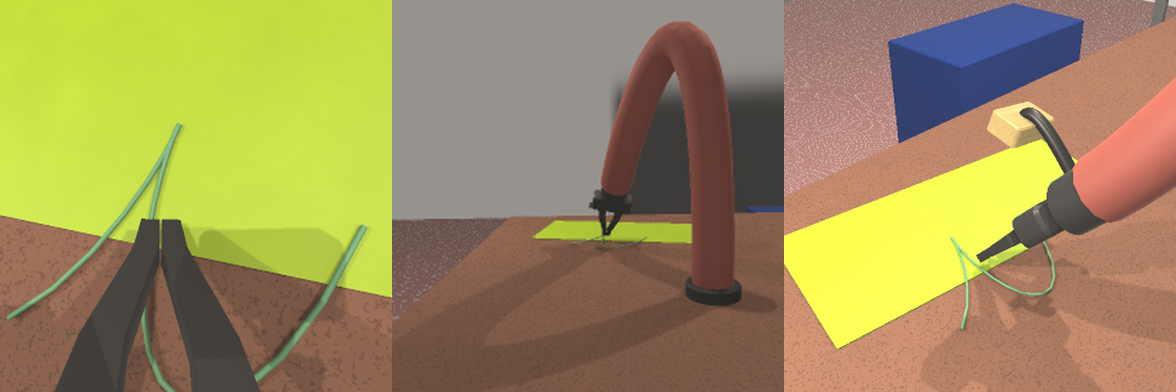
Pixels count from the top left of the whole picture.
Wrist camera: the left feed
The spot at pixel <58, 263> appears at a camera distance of 17.4 cm.
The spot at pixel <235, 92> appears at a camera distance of 18.9 cm.
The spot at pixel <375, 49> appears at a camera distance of 18.9 cm.
